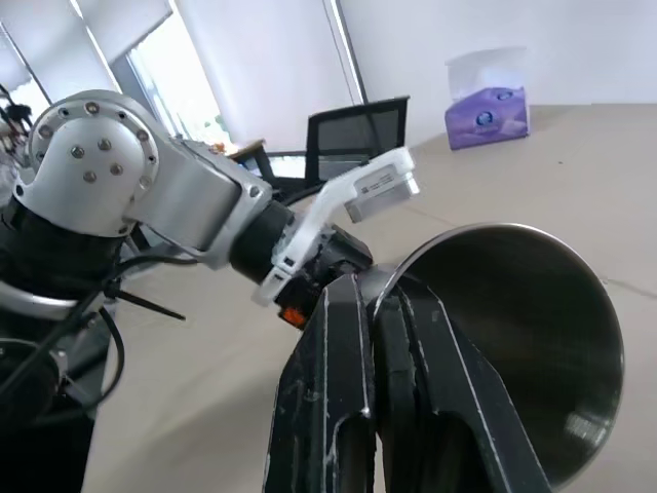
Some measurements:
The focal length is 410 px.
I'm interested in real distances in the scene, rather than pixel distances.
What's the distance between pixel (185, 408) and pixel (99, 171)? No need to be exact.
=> 211 mm.
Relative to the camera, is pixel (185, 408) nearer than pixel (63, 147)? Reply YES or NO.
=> NO.
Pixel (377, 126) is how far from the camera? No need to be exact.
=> 997 mm.
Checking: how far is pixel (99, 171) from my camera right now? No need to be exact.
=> 194 mm.
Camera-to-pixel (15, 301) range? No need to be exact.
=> 207 mm.
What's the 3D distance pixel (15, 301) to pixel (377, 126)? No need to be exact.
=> 902 mm.
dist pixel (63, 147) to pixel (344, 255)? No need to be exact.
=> 150 mm.
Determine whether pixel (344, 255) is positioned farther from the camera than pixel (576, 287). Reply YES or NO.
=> YES.
